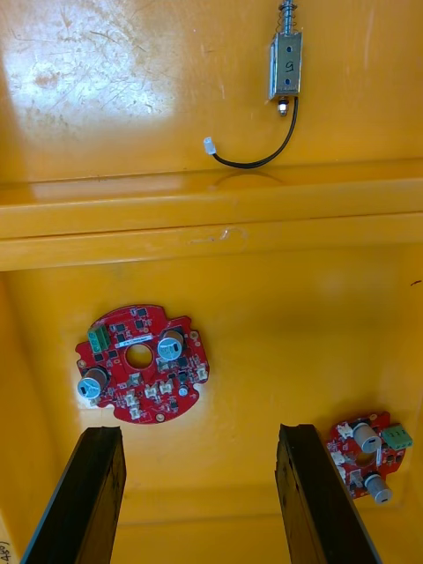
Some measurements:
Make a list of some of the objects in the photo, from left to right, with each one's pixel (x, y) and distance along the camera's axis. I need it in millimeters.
- red circuit board: [162, 391], 247 mm
- red circuit board: [355, 469], 282 mm

